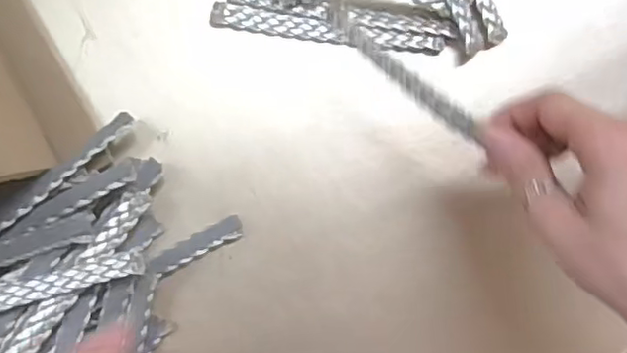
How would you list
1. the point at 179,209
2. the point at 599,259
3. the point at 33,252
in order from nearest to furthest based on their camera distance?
1. the point at 599,259
2. the point at 33,252
3. the point at 179,209

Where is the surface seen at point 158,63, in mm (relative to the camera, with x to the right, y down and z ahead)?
(-87, -63, 356)

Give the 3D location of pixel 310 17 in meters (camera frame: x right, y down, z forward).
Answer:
(-0.002, -0.091, 0.363)

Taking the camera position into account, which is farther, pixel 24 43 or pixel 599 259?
pixel 24 43

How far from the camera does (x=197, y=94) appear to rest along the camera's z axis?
0.359 metres

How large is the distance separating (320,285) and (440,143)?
4.26 inches

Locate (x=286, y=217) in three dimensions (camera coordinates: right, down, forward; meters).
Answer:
(-0.015, 0.024, 0.356)

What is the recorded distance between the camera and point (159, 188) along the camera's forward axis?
34.6cm

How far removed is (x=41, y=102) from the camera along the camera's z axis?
0.329 metres

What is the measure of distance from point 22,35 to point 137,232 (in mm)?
120

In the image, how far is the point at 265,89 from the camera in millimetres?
363

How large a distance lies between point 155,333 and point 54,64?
0.506 feet

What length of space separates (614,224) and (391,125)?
0.145 metres

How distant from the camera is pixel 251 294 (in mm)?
349

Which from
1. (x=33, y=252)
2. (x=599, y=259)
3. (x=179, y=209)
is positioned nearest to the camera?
(x=599, y=259)

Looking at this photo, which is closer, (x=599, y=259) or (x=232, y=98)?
(x=599, y=259)

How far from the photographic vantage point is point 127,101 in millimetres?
350

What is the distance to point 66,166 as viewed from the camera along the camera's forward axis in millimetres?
323

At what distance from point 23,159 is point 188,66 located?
0.342 ft

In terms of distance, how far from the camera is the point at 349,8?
0.370 meters

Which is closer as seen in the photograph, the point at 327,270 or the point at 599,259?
the point at 599,259

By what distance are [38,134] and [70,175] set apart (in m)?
0.027

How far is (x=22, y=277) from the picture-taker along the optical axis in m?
0.312
